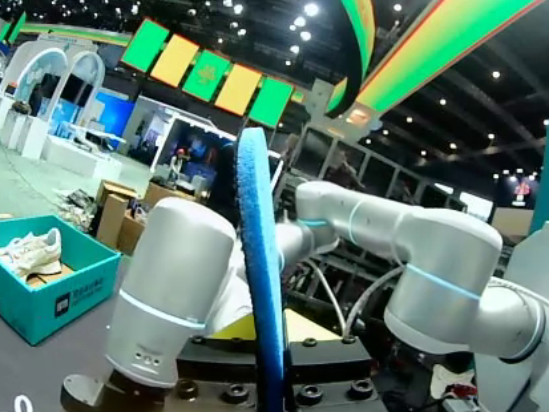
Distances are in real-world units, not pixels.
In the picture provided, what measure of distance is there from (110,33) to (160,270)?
30.027ft

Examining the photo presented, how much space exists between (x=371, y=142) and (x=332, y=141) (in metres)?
5.46

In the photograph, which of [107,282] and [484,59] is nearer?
[107,282]

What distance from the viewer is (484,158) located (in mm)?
6109

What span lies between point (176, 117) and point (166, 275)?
710.7 centimetres

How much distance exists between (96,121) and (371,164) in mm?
6233

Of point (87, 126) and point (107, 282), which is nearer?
point (107, 282)

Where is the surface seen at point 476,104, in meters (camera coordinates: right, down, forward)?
(4.707, -2.407, 5.038)

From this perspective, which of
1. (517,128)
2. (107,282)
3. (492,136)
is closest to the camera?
(107,282)

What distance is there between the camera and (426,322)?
28.7 centimetres

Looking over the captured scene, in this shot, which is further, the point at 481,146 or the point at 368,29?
the point at 481,146

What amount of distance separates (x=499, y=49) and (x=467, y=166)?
4059 millimetres

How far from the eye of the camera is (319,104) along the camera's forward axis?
7003 millimetres

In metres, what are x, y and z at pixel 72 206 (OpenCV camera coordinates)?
(-2.773, 0.006, 3.143)

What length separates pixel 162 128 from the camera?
660.9cm

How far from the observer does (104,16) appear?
6057 mm

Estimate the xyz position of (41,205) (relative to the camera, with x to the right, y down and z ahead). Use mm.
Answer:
(-2933, -12, 2648)

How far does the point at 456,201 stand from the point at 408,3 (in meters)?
3.92

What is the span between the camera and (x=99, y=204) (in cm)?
302.1

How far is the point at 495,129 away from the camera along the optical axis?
5.29 metres

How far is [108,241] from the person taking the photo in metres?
2.63

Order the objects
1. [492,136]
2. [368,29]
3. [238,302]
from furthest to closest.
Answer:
[492,136] > [368,29] > [238,302]

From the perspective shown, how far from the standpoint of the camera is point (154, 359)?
0.707 feet
